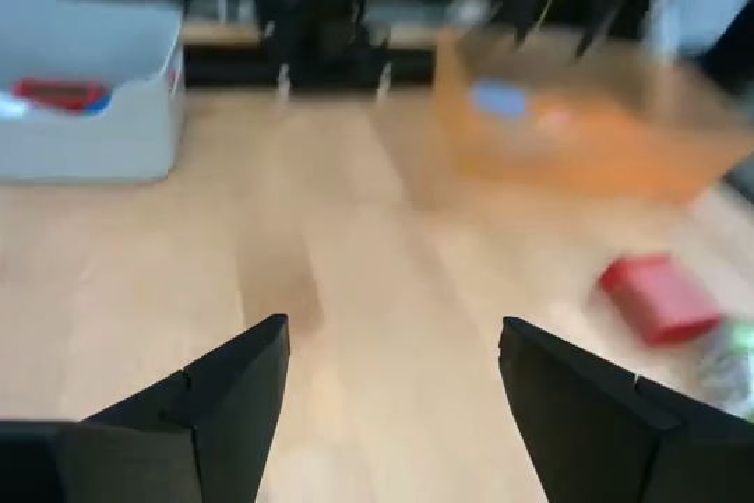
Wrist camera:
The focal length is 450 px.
Along the approach axis only, how far from the fingertips to the red charger block at (670, 312)? Answer in cm.
15.1 cm

Where is the red charger block at (670, 312) left-right relative to the gripper fingers, and how far? Answer in cm.
right 18.6 cm

